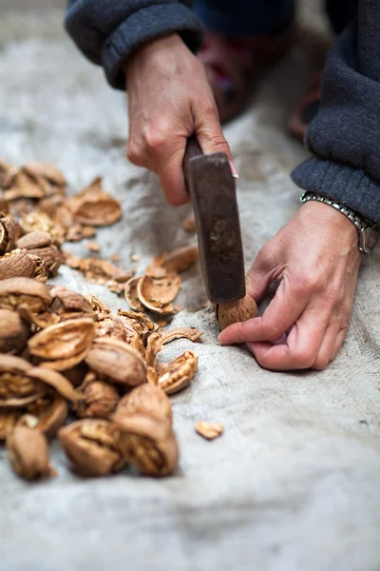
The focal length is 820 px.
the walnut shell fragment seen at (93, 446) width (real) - 0.032 m
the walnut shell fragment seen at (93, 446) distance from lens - 0.444 m
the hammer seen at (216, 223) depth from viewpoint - 0.490 m
